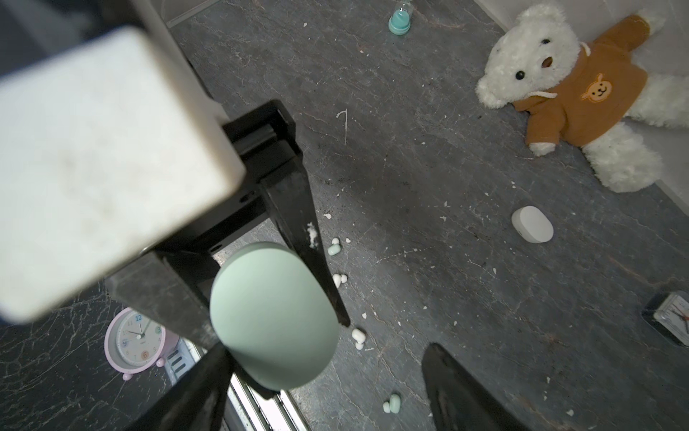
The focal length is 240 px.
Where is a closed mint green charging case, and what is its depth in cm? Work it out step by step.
Location: (273, 316)
Opposite edges: (229, 258), (318, 375)
Size in pixels = sqrt((318 - 229)^2 + (375 - 258)^2) = 147 px
Actual size: about 5.8 cm
Distance = focal length * actual size / size in pixels = 240 * 5.8 / 147 = 9.5 cm
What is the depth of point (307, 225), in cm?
10.7
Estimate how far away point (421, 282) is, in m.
0.392
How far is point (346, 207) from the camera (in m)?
0.416
